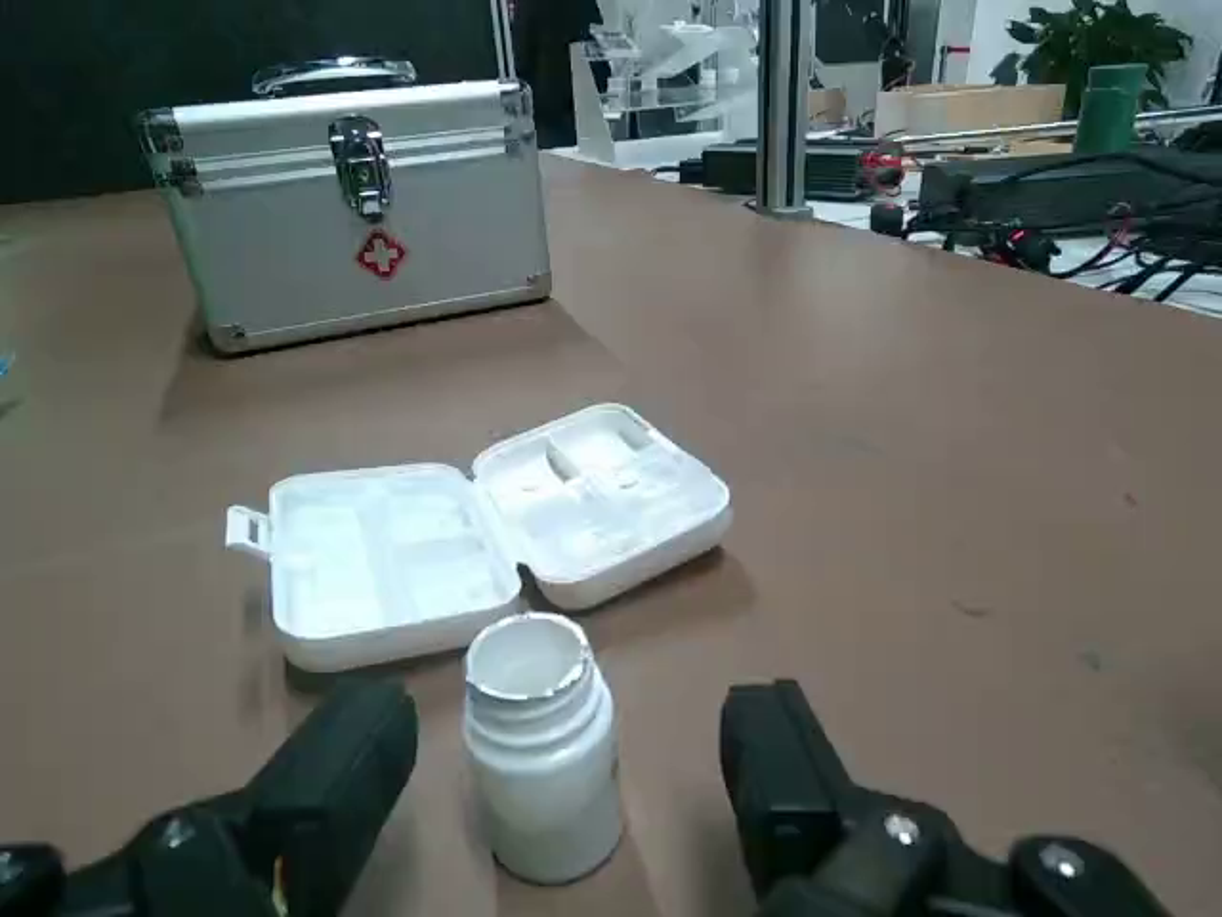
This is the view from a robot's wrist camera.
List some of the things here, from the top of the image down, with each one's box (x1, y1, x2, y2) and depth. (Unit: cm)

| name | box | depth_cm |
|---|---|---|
| green potted plant | [1008, 0, 1193, 117] | 264.1 |
| green cup | [1075, 63, 1148, 155] | 80.7 |
| silver first aid case | [141, 80, 550, 353] | 48.9 |
| cardboard box | [874, 84, 1065, 138] | 127.8 |
| cardboard box | [808, 88, 848, 128] | 159.2 |
| black electronic device | [678, 141, 876, 201] | 90.1 |
| black electronic device | [918, 147, 1222, 235] | 65.7 |
| black electronic device | [869, 203, 905, 239] | 75.8 |
| black electronic device | [980, 229, 1062, 273] | 58.8 |
| white pill box | [225, 405, 731, 671] | 25.2 |
| white plastic bottle | [464, 613, 622, 885] | 14.6 |

